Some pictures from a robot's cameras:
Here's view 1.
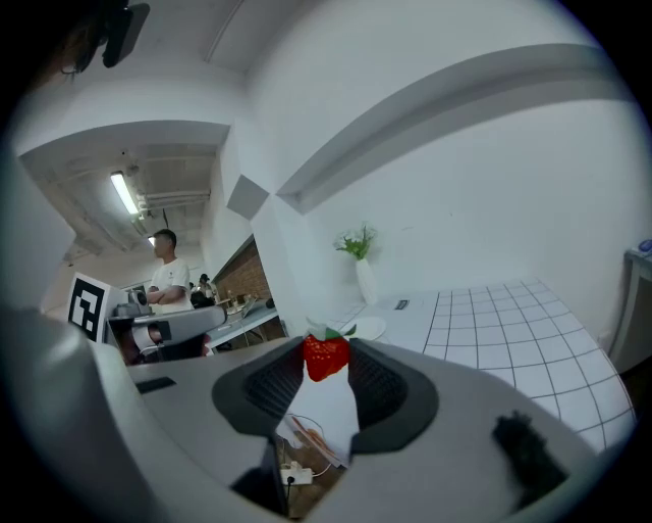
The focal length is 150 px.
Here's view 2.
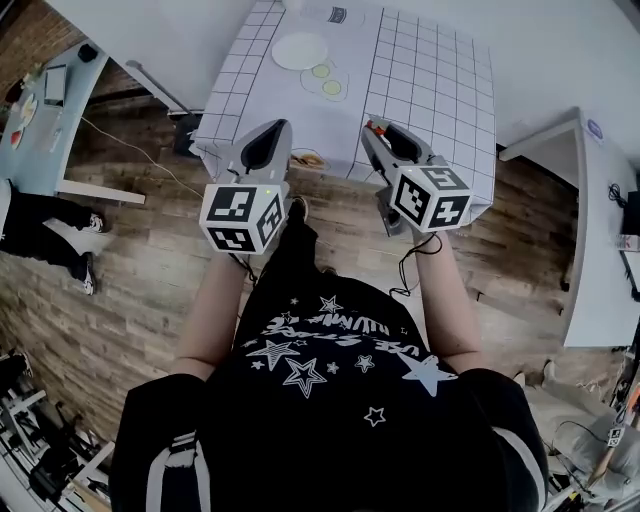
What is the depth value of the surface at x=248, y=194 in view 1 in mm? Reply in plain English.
The surface at x=248, y=194 in view 1 sits 786 millimetres from the camera.
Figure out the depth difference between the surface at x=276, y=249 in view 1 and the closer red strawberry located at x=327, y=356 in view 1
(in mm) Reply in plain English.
Behind the red strawberry located at x=327, y=356 in view 1, at a greater camera distance, sits the surface at x=276, y=249 in view 1, by 733 millimetres.
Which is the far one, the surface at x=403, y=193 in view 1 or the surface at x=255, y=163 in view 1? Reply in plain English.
Seen from the camera, of the surface at x=403, y=193 in view 1 and the surface at x=255, y=163 in view 1 the further one is the surface at x=255, y=163 in view 1.
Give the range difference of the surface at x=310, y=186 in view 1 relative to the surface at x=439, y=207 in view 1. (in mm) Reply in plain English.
The extra depth of the surface at x=310, y=186 in view 1 over the surface at x=439, y=207 in view 1 is 348 millimetres.
